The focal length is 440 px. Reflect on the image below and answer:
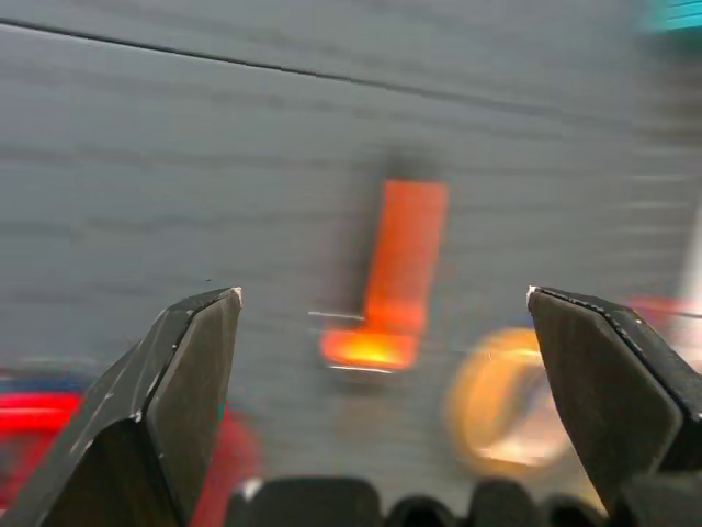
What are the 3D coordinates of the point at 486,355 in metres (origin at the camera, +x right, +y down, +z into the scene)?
(0.106, 0.068, 0.332)

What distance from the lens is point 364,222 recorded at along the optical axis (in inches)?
9.08

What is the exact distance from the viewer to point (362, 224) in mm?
230

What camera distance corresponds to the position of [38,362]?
0.16 metres

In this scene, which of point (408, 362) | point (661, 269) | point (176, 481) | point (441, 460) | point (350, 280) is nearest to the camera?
point (176, 481)

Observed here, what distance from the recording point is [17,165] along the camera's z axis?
142mm

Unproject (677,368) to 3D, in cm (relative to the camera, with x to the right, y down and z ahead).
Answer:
(5.1, 1.6, 6.7)

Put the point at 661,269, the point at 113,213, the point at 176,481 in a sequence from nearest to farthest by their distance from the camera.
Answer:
the point at 176,481
the point at 113,213
the point at 661,269

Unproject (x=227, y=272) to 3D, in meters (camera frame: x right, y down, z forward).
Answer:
(-0.054, 0.003, 0.194)

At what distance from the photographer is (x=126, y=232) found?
16.6 centimetres

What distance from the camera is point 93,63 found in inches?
5.77

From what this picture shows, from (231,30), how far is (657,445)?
186 millimetres

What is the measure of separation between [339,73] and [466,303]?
0.577ft

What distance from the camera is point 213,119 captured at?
0.17 m

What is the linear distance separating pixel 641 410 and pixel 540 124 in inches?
10.71

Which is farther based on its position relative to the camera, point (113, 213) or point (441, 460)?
point (441, 460)

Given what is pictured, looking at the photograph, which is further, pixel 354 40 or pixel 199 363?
pixel 354 40

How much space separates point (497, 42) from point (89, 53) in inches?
8.51

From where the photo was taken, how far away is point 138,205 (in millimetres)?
166

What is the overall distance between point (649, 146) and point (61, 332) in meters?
0.46

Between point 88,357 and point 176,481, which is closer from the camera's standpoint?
point 176,481

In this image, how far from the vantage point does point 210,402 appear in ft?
0.27

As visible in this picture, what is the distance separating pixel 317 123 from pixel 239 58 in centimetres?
4.4
